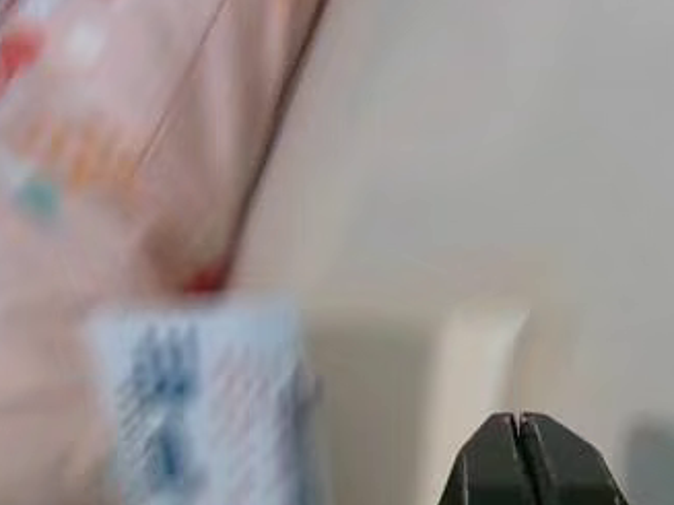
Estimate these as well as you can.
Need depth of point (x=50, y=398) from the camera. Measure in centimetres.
39.2 cm
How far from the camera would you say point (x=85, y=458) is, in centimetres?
38.9 cm
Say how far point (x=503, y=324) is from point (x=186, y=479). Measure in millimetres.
109 mm
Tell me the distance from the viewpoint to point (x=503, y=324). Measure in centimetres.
19.3 cm
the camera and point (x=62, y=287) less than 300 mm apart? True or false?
false
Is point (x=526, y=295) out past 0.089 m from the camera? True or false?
true
